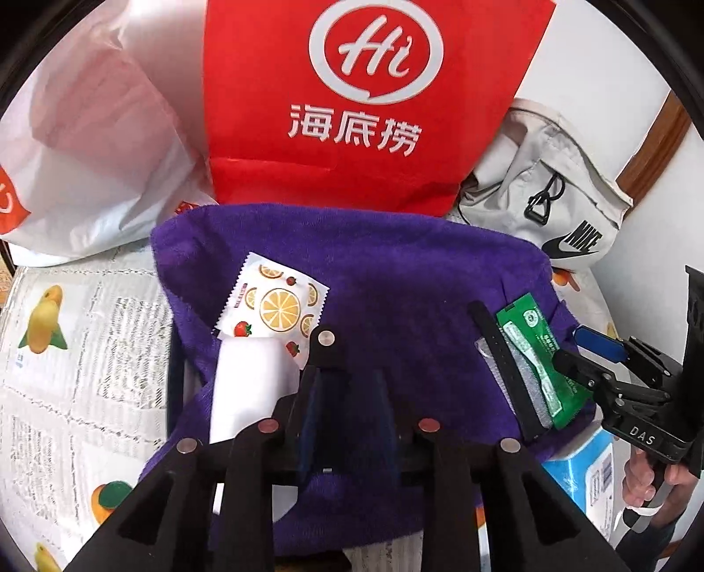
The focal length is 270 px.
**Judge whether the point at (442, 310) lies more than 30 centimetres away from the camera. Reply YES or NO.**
NO.

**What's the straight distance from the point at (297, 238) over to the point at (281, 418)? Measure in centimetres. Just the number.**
13.9

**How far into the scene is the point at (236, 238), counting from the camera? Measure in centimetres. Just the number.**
17.7

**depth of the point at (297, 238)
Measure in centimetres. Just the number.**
19.3

